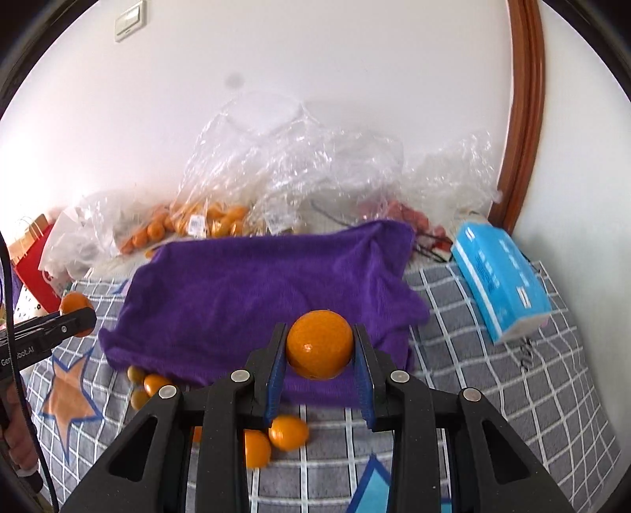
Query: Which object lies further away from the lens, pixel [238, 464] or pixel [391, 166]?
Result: pixel [391, 166]
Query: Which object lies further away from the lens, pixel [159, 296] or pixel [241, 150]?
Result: pixel [241, 150]
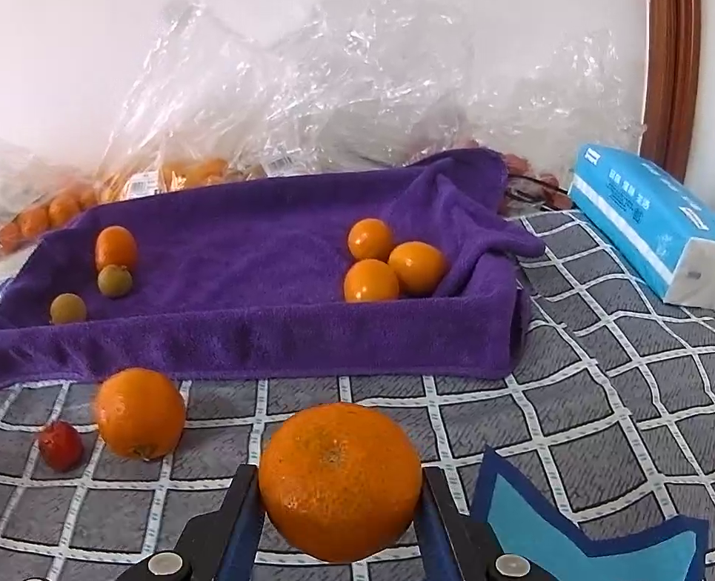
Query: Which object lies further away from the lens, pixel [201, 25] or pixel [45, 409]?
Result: pixel [201, 25]
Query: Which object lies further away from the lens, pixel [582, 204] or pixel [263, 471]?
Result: pixel [582, 204]
